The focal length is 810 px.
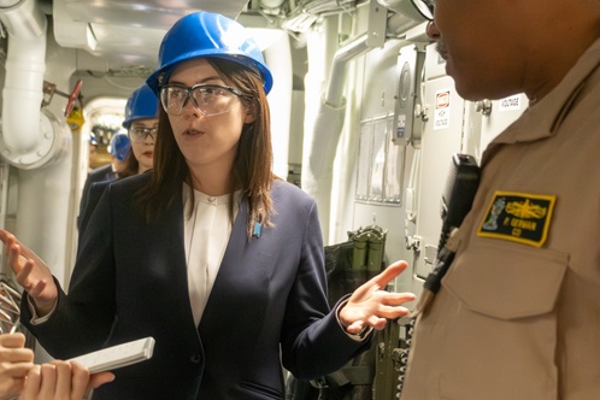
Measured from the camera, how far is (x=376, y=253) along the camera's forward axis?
3627 millimetres

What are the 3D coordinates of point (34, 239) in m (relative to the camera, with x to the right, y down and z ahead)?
(-2.41, 0.35, 7.40)

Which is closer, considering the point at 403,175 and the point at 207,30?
the point at 207,30

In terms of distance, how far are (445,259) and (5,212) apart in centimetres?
676

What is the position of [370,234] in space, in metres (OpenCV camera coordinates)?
(0.32, 0.15, 3.67)

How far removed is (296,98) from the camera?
25.3 ft

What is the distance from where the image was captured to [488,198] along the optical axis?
3.79 ft

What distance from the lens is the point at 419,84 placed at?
141 inches

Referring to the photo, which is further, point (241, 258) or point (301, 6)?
point (301, 6)

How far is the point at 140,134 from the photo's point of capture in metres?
3.95

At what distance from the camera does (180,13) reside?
446 cm

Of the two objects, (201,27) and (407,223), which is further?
(407,223)

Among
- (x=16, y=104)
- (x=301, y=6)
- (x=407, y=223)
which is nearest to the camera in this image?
(x=407, y=223)

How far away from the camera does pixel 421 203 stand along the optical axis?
11.2 ft

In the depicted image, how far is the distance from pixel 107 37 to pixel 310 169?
64.1 inches

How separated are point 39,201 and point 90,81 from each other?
4.30 feet

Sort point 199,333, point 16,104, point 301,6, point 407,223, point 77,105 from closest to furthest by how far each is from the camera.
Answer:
point 199,333
point 407,223
point 301,6
point 16,104
point 77,105

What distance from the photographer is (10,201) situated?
7.43 metres

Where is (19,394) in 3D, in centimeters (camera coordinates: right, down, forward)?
(-46, 32, 134)

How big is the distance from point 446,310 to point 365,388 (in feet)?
7.21

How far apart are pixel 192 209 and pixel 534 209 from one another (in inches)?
44.8

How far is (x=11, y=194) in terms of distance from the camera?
740 cm

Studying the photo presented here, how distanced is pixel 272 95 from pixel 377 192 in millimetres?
1556
